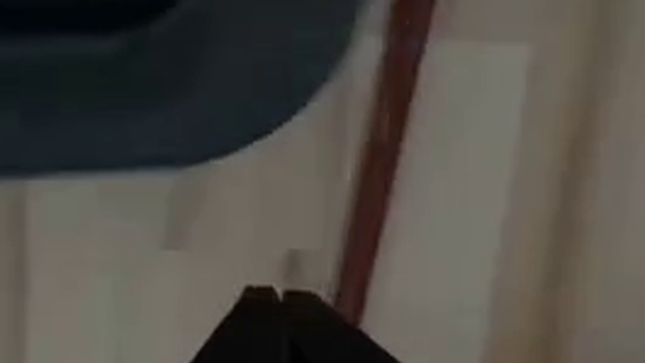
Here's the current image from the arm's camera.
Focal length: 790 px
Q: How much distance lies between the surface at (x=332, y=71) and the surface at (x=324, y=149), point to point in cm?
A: 1.7cm
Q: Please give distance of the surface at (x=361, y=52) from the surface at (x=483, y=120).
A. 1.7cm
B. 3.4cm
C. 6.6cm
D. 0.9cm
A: B
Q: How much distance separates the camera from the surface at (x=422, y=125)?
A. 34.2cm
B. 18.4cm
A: B
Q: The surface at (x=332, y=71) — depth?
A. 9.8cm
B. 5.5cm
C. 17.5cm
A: C
